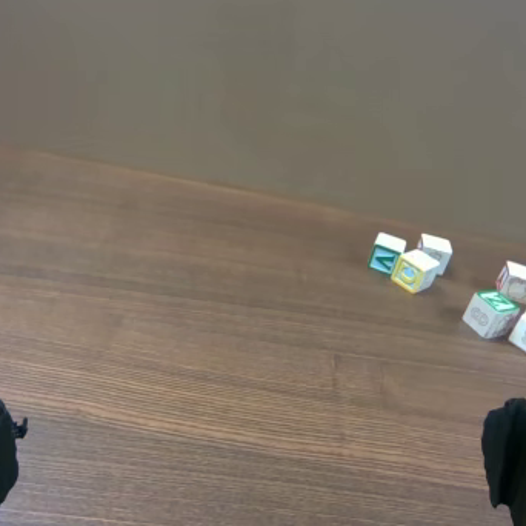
How far away from the fingertips is the baseball-marked cube at pixel <416, 266>, in centimeters? Roughly is fine. Number only.
Answer: 42
How far must I push the gripper forward so the fingertips line up with the football-marked cube at pixel <491, 316>, in centimeters? Roughly is fine. Number only.
Answer: 30
Sideways adjustment for the football-marked cube at pixel <491, 316>, in centimeters? Roughly is fine.
Answer: 21 right
What's the range from the camera to the ball-marked cube at pixel <388, 246>, in centimeters? Roughly is fine. Number only.
Answer: 50
is the ball-marked cube at pixel <388, 246> on the gripper's right side
Answer: yes
